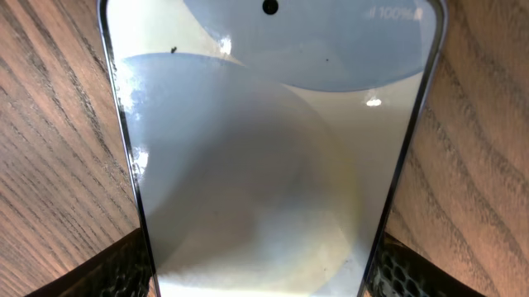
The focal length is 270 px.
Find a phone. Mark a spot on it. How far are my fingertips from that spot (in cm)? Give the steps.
Where the fingertips would meet: at (262, 243), depth ~ 9.5 cm
Phone: at (270, 87), depth ~ 6.4 cm
Forward = object depth - fingertip depth = 6.4 - 9.5 = -3.1 cm
Right of the fingertips ~ 0.2 cm
Down from the fingertips ~ -4.8 cm
Straight-line distance = sqrt(forward**2 + right**2 + down**2) = sqrt((-3.1)**2 + 0.2**2 + (-4.8)**2) = 5.7 cm
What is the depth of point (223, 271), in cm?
8.9
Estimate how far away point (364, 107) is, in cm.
6.5
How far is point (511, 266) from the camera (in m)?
0.101
